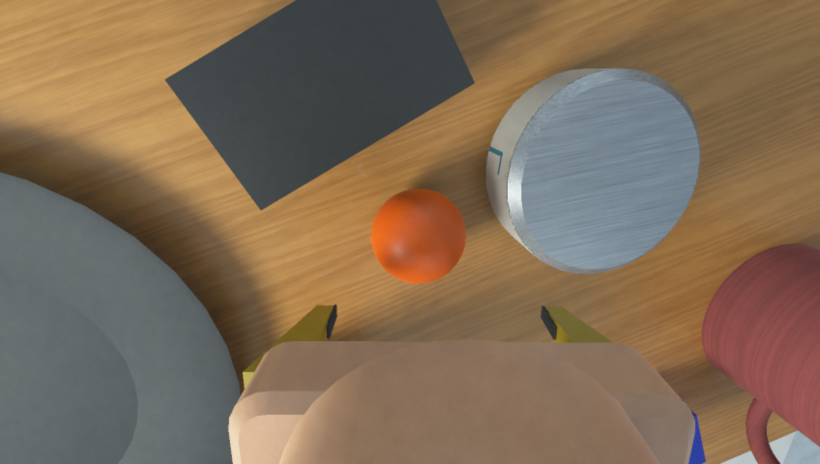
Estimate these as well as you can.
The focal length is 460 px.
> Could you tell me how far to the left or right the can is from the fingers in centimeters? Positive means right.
6.1
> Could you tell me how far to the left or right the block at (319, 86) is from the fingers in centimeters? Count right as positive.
-4.2
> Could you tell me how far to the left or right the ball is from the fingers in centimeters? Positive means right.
-0.8
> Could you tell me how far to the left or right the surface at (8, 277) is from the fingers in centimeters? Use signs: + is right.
-17.3
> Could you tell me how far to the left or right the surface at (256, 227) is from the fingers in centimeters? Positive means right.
-7.8
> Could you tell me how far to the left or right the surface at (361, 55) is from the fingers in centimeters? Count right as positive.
-2.7
